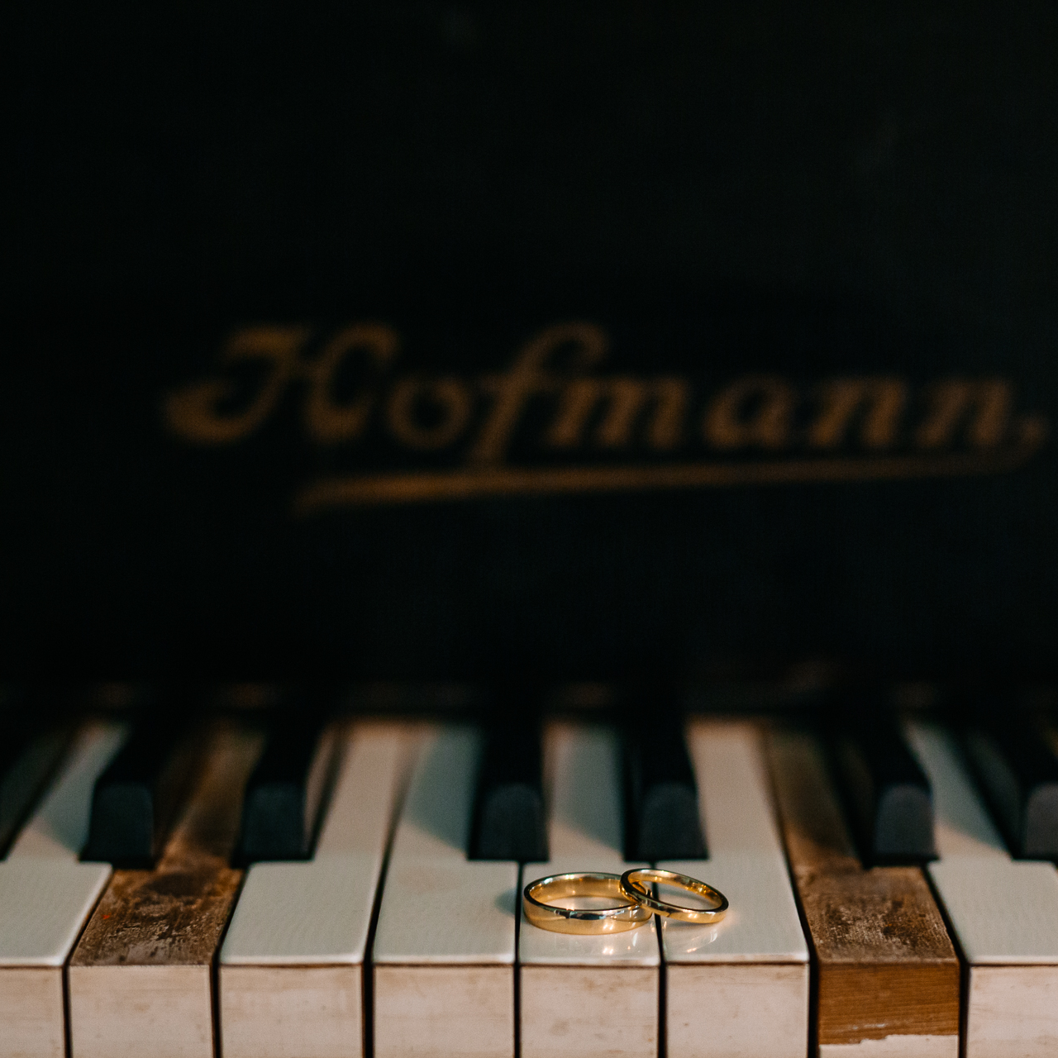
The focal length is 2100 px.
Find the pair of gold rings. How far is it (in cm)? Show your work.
Pixel: (616, 890)
Endpoints: (524, 903), (725, 898)
Size in the image = sqrt((725 - 524)**2 + (903 - 898)**2) = 201 px
Physical size ~ 3.5 cm
Distance = focal length * physical size / size in the image = 2100 * 3.5 / 201 = 36.6 cm
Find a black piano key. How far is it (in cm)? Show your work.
Pixel: (511, 783)
Endpoints: (506, 859), (516, 687)
Size in the image = sqrt((516 - 506)**2 + (859 - 687)**2) = 172 px
Physical size ~ 3.2 cm
Distance = focal length * physical size / size in the image = 2100 * 3.2 / 172 = 39.1 cm
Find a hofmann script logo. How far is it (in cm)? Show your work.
Pixel: (595, 417)
Endpoints: (164, 405), (1040, 436)
Size in the image = sqrt((1040 - 164)**2 + (436 - 405)**2) = 877 px
Physical size ~ 18.2 cm
Distance = focal length * physical size / size in the image = 2100 * 18.2 / 877 = 43.6 cm
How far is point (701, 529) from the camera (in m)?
0.44
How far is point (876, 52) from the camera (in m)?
0.43
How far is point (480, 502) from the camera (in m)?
0.44
